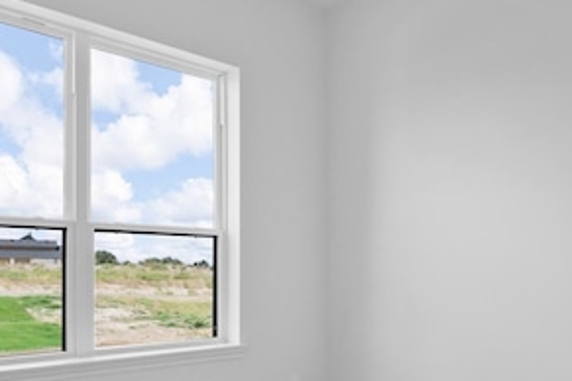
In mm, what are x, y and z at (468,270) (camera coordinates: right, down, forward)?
(1015, 439, 3281)

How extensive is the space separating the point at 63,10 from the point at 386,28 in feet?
5.98

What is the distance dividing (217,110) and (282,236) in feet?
2.85

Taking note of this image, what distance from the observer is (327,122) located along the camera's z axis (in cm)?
431

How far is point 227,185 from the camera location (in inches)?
153

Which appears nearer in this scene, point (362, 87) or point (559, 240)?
point (559, 240)

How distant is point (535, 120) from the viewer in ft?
10.0

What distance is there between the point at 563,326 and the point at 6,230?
2.70m

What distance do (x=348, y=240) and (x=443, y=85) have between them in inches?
46.2

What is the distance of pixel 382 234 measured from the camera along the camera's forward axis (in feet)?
12.5

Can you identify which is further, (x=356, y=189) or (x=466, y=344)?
(x=356, y=189)

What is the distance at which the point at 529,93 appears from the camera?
3.10 m

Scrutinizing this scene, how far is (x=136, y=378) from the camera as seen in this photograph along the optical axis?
10.8ft

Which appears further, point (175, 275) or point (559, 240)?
point (175, 275)

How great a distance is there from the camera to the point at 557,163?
2.93 m

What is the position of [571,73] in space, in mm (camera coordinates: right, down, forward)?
(1391, -569, 2926)

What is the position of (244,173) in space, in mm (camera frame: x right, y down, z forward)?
(-236, -89, 3876)

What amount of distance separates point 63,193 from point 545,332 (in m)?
2.52

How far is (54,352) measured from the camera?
125 inches

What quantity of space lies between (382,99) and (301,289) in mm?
1337

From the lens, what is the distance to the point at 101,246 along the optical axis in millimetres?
3375
